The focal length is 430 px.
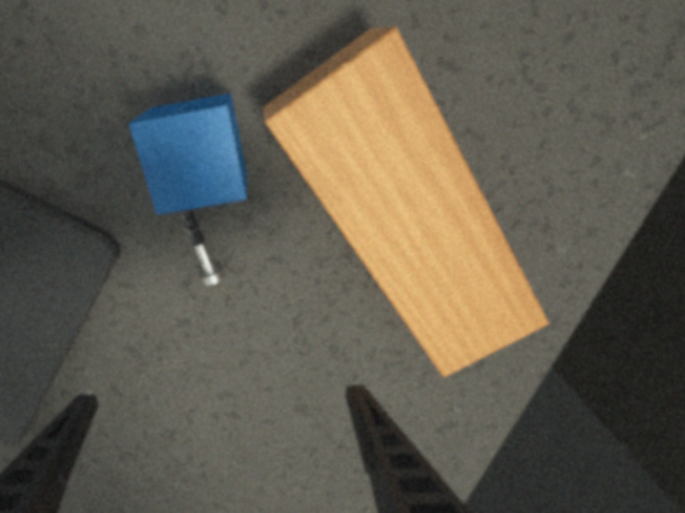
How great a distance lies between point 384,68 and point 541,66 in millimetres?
82

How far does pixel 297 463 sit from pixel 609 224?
22.0 cm

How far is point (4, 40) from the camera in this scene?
0.143 m

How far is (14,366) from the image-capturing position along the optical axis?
0.658 feet

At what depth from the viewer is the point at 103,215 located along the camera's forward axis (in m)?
0.182

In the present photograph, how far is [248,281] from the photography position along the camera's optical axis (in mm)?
213

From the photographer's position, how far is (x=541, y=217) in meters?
0.227

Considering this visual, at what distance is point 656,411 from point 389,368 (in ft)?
1.428

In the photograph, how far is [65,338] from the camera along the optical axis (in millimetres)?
199

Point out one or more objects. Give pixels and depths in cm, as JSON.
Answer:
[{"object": "block", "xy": [406, 200], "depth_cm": 17.2}, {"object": "cube", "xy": [191, 153], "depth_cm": 14.5}, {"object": "bolt", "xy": [210, 267], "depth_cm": 19.6}]

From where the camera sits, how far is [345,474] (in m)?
0.293

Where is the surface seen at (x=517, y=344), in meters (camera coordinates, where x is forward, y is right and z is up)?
(0.264, 0.093, -0.048)

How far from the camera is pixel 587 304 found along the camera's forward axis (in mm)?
258

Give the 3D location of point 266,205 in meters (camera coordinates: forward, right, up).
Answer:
(0.196, -0.037, 0.024)
